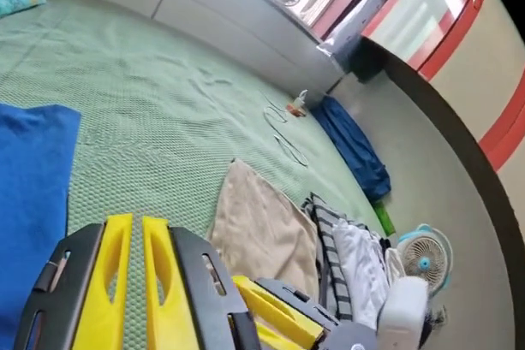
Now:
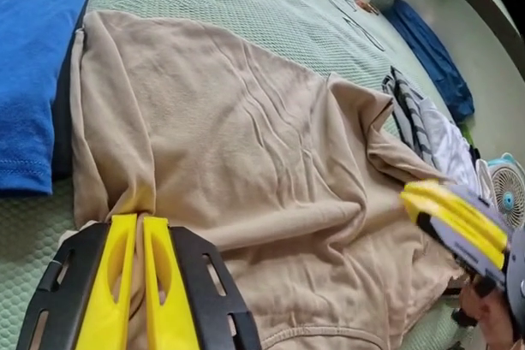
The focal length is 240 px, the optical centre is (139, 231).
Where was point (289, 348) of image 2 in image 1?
out of view
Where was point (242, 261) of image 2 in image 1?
out of view
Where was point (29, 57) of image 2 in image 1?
[34, 246]
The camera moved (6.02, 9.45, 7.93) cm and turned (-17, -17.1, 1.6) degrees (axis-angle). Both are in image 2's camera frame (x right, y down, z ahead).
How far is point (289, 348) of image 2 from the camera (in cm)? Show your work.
In image 1: out of view, so can't triangulate
Depth by eye ≈ 18.6 cm
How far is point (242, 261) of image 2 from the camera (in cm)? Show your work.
In image 1: out of view, so can't triangulate
Depth by eye ≈ 19.4 cm
